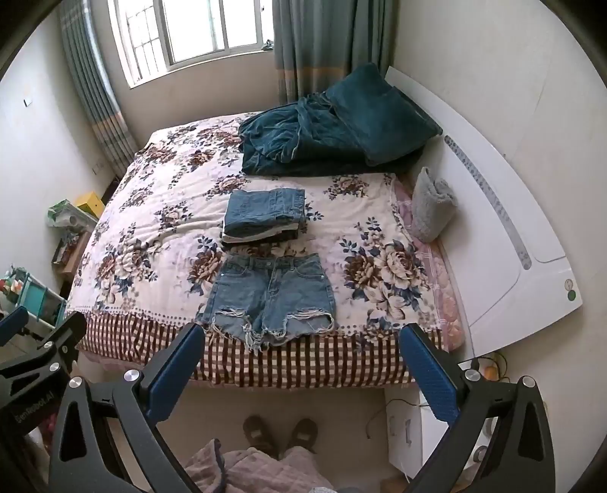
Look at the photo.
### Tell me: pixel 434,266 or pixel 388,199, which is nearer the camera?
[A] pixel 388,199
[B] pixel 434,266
[B]

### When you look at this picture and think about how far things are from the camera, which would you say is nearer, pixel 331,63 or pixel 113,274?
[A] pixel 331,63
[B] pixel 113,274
[B]

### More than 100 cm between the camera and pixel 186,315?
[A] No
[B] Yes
[A]

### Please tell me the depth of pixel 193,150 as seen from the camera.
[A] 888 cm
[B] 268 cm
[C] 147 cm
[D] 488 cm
[C]

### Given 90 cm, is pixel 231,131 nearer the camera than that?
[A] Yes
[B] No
[B]

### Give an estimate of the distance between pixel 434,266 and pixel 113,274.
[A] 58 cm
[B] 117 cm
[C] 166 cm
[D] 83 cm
[C]

